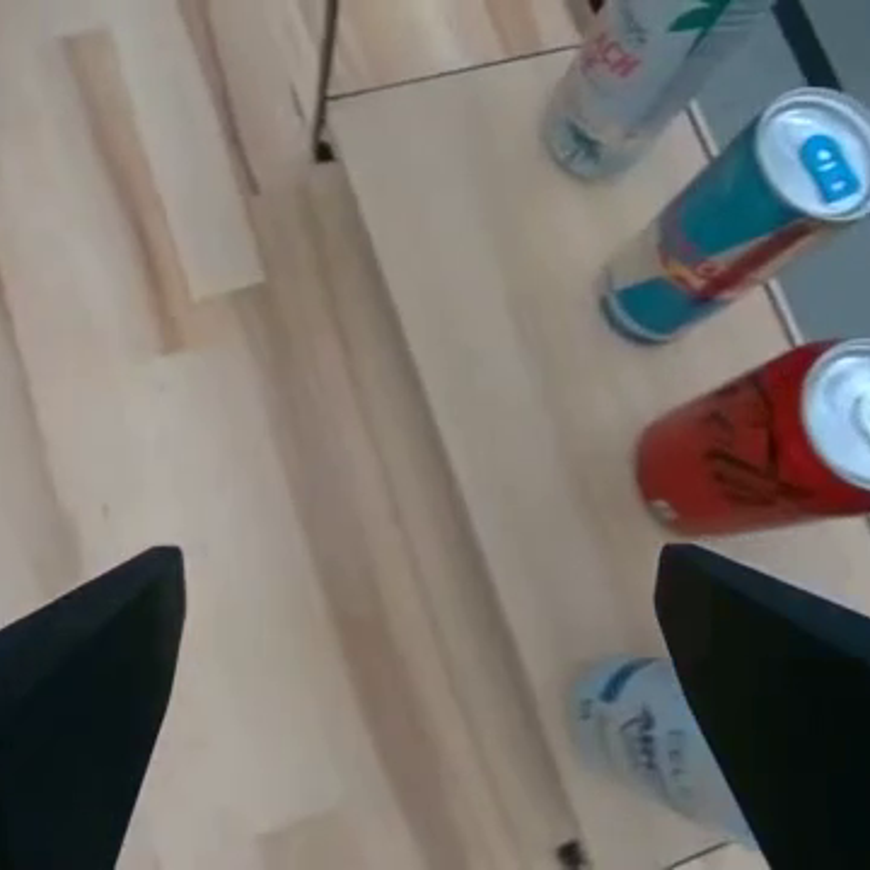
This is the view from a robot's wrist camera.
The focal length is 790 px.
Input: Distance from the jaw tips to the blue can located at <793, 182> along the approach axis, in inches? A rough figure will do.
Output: 8in
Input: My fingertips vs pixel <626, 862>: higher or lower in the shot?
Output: Higher
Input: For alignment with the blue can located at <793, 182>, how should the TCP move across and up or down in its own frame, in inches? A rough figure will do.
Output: Right: 6in and up: 2in
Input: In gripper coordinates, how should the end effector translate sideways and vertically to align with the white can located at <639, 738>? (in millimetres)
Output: Right: 95mm and down: 149mm
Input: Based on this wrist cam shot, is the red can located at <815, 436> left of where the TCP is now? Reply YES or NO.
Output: NO
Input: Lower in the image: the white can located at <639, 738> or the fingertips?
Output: The white can located at <639, 738>
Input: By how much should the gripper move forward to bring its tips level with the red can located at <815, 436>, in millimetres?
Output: 153mm
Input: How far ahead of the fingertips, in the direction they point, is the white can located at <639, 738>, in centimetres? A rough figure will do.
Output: 14cm
